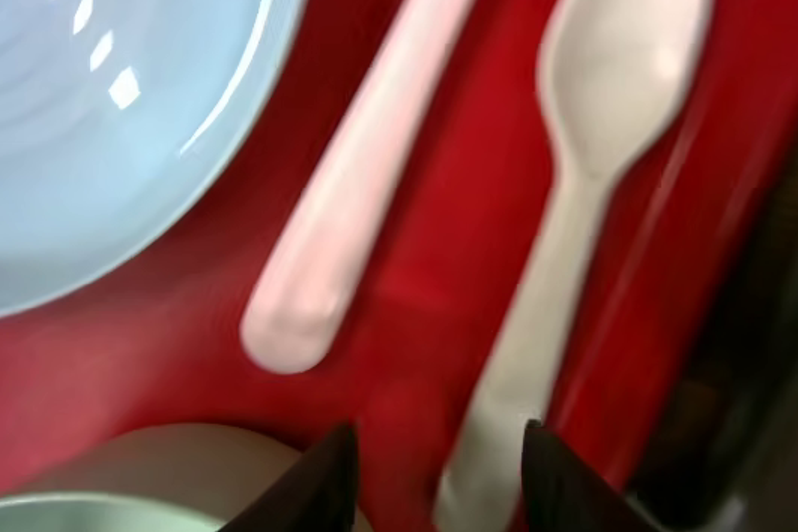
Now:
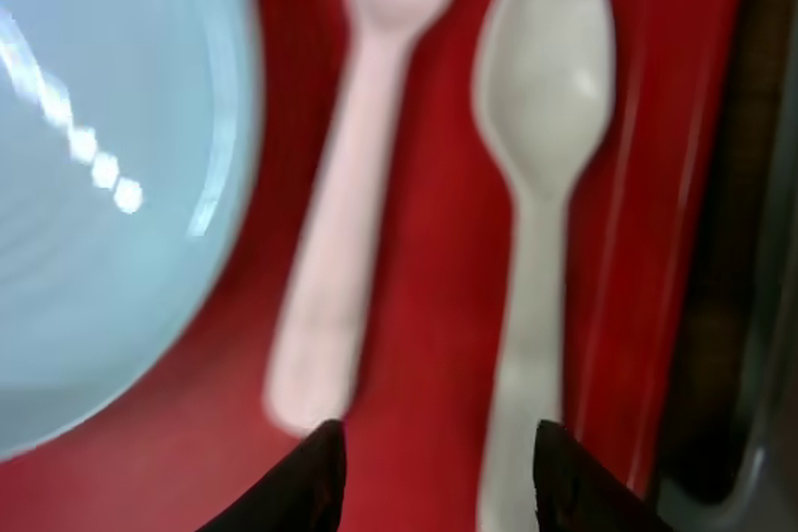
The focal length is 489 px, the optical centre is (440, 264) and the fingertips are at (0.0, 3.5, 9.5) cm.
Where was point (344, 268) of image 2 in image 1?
[353, 210]
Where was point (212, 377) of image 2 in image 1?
[189, 293]
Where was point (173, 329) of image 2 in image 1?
[153, 233]
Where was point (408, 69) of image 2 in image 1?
[473, 4]
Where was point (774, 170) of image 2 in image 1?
out of view
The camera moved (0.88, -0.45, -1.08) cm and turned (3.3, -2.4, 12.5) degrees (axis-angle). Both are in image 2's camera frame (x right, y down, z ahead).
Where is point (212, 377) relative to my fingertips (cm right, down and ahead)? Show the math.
In image 1: (189, 293)
Lens distortion: small
Corrected for the turn = (189, 293) rotated by (-3.3, 2.4, -12.5) degrees = (227, 371)
Parallax in x = 227 - 212 = 15 px
Pixels from centre = 227 - 440 = -213 px
Depth = (focal length * move right - pixels from centre * move ahead) / parallax = (489 * 0.88 - (-213) * (-1.08)) / 15 = (430.32 - 230.04) / 15 = 200.28 / 15 = 13.4 cm
Right of the camera = (x - centre x) * depth / focal length = (212 - 440) * 13.4 / 489 = -6.2 cm
Down from the camera = (y - centre y) * depth / focal length = (377 - 264) * 13.4 / 489 = 3.1 cm
Offset = (right, down, depth) - fingertips = (-6.2, 3.1, 13.4) - (0.0, 3.5, 9.5) = (-6.2, -0.4, 3.9) cm
If I closed now, would that point be between the fingertips? no
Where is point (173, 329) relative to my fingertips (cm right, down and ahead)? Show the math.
In image 1: (153, 233)
Lens distortion: small
Corrected for the turn = (153, 233) rotated by (-3.3, 2.4, -12.5) degrees = (182, 321)
Parallax in x = 182 - 173 = 9 px, too small to triangulate
Estimated depth: about 12.0 cm
Right of the camera = (x - centre x) * depth / focal length = (173 - 440) * 12.0 / 489 = -6.6 cm
Down from the camera = (y - centre y) * depth / focal length = (329 - 264) * 12.0 / 489 = 1.6 cm
Offset = (right, down, depth) - fingertips = (-6.6, 1.6, 12.0) - (0.0, 3.5, 9.5) = (-6.6, -1.9, 2.5) cm
If I closed now, would that point be between the fingertips? no
